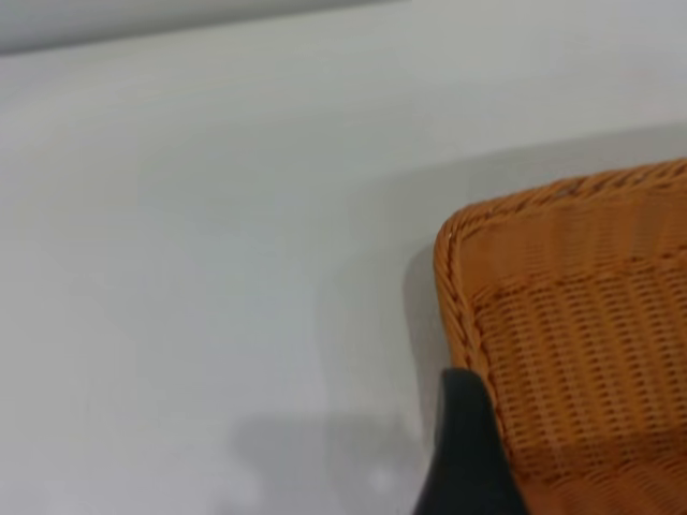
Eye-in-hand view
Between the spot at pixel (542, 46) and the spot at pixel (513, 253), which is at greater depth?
The spot at pixel (542, 46).
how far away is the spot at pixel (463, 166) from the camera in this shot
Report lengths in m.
Around 0.493m.
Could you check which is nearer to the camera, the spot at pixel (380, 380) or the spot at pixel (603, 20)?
The spot at pixel (380, 380).
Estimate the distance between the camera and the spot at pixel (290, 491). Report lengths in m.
Around 0.423m.
